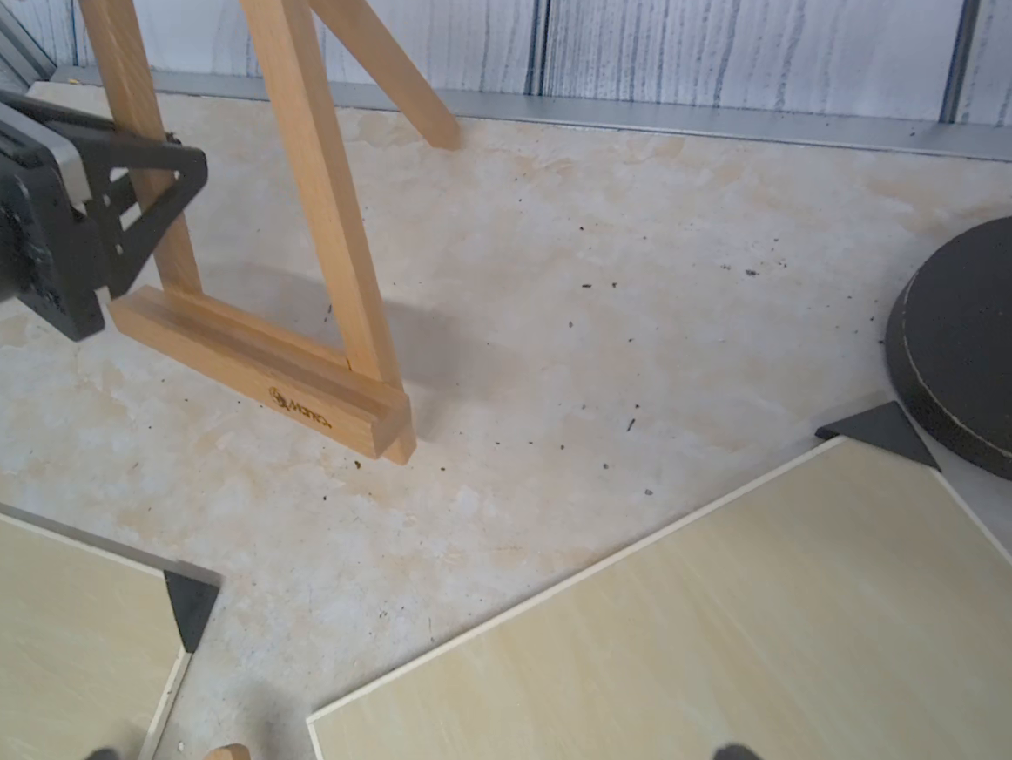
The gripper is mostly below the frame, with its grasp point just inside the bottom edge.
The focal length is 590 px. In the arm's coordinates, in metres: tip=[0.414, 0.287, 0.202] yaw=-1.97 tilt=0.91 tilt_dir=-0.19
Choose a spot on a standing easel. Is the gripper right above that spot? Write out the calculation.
Standing easel: pixel (298, 141)
Spot straight below the gripper: (531, 722)
Error right in the picture: about -0.059 m
Error up in the picture: about 0.181 m
Picture right, in the arm's axes = (cos(yaw), sin(yaw)) = (cos(-1.97), sin(-1.97)) = (-0.389, -0.921)
Picture up, in the arm's axes = (-sin(yaw), cos(yaw)) = (0.921, -0.389)
Move = error right * picture right + error up * picture up = -0.059 * (-0.389, -0.921) + 0.181 * (0.921, -0.389) = (0.190, -0.016) m
Goal = tip + move = (0.414, 0.287) + (0.190, -0.016) = (0.604, 0.271) m
Distance to move = sqrt(0.190^2 + (-0.016)^2) = 0.191 m
Lined up (within 0.02 m)? 0.191 >= 0.02, so no
